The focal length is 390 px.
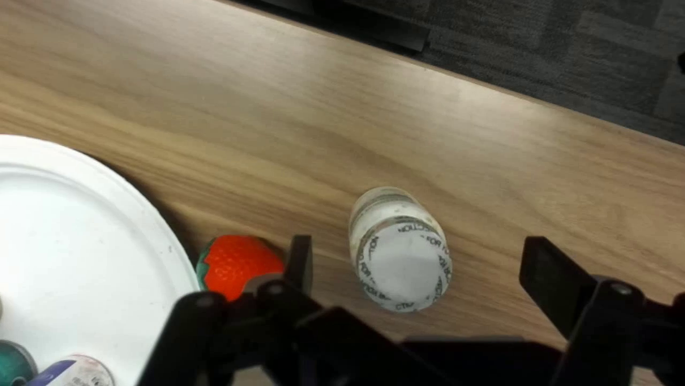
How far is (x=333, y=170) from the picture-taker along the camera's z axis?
0.242 m

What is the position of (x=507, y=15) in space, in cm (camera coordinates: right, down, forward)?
(51.5, -56.8, 124.2)

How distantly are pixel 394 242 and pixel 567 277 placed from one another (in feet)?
0.207

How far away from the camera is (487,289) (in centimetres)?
25.5

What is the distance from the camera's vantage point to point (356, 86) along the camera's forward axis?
0.233m

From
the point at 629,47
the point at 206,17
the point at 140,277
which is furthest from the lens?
the point at 629,47

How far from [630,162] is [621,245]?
5.3 centimetres

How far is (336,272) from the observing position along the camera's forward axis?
0.253 metres

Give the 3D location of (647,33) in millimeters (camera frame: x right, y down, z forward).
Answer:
(959, -513, 1246)

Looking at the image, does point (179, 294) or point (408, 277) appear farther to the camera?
point (179, 294)

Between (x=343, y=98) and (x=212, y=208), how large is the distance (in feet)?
0.347

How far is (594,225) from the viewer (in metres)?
0.247

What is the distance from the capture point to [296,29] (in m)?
0.228

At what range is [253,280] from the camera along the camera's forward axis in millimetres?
206

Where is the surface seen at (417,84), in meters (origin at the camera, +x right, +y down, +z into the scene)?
(0.043, -0.066, 0.233)

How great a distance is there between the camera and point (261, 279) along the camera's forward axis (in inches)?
8.26

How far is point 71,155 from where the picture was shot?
8.61 inches

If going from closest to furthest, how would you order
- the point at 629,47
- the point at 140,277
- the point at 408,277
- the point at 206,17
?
the point at 408,277 → the point at 206,17 → the point at 140,277 → the point at 629,47

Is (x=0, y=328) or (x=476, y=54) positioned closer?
(x=0, y=328)

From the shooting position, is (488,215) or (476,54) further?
(476,54)

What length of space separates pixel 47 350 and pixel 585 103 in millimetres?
1494

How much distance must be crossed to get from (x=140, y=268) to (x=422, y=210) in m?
0.182

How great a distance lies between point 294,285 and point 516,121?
182 mm
